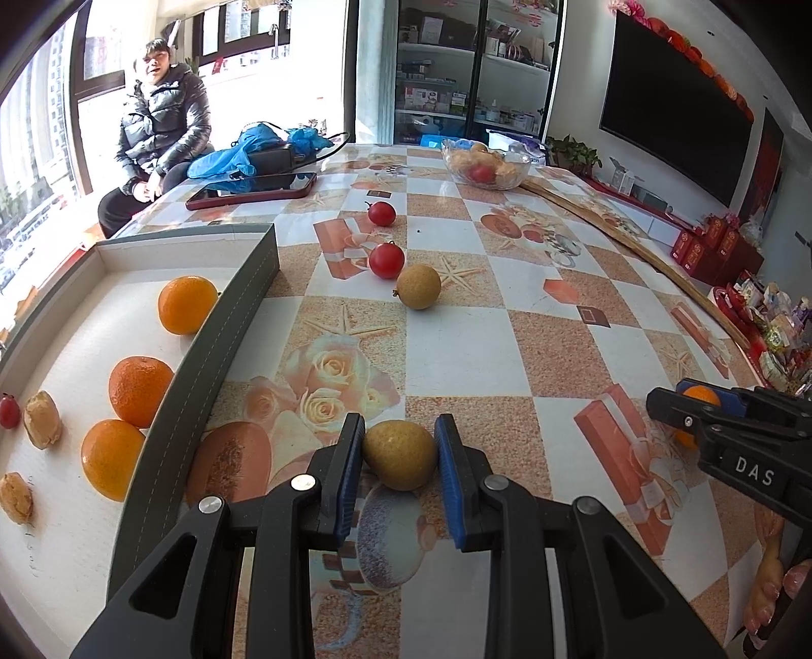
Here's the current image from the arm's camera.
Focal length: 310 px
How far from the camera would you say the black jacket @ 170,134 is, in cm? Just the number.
78

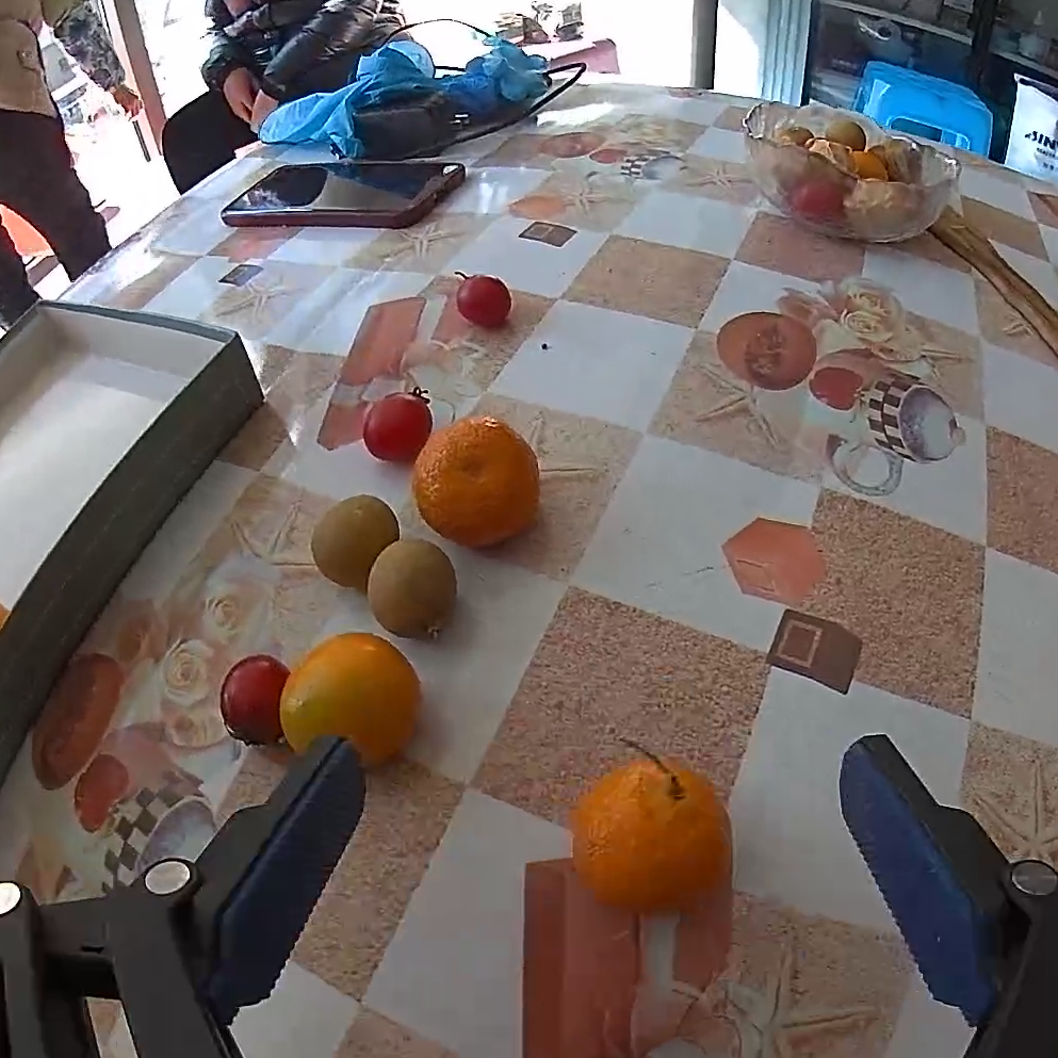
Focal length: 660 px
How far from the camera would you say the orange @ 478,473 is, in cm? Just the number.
18

